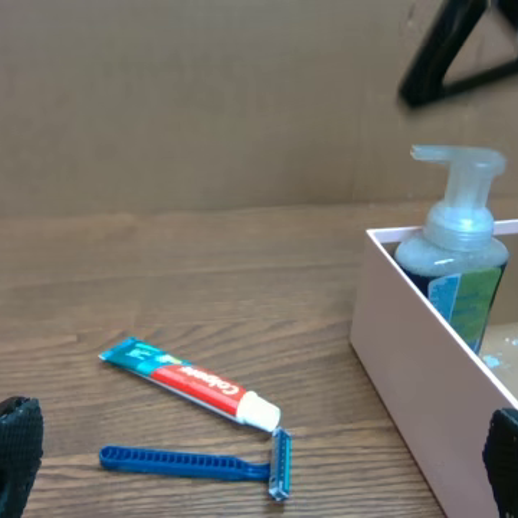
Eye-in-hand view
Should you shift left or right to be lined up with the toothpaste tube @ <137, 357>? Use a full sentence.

Relative to my fingers, the toothpaste tube @ <137, 357> is on my left.

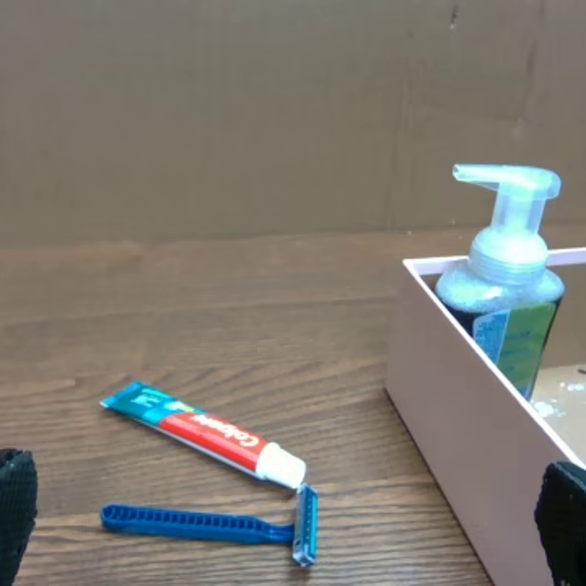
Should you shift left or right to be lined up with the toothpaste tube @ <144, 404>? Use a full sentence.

Relative to my fingers, the toothpaste tube @ <144, 404> is on my left.

